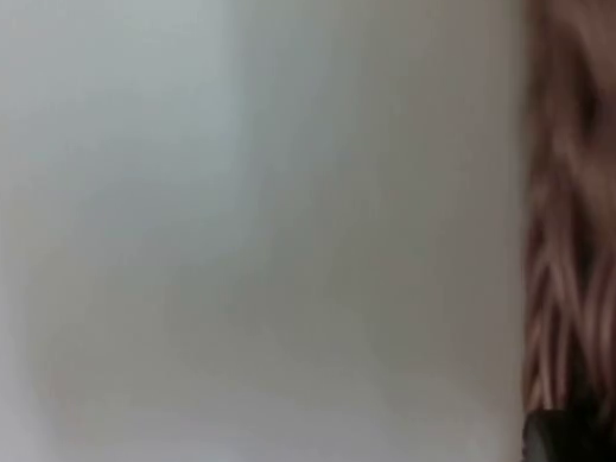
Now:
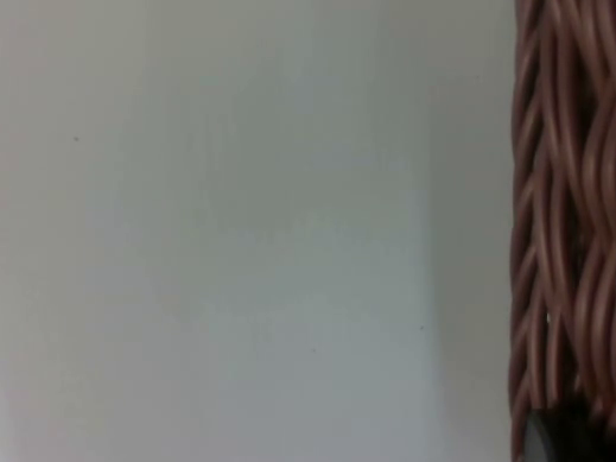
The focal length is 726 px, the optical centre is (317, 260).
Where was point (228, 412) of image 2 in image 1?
out of view
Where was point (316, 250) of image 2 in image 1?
out of view
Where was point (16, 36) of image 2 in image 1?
out of view
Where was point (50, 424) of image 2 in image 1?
out of view
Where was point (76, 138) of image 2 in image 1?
out of view
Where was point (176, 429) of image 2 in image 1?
out of view
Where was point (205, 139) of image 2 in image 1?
out of view
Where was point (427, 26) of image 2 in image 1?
out of view
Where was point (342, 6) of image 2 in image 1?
out of view
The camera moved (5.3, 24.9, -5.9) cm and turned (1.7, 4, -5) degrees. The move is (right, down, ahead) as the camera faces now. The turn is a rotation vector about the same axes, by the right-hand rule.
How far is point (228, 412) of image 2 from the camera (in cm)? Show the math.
Same point in image 1: out of view, so can't triangulate
Estimated depth ~ 23.7 cm
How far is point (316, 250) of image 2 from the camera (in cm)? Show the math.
Same point in image 1: out of view, so can't triangulate
Estimated depth ~ 24.2 cm
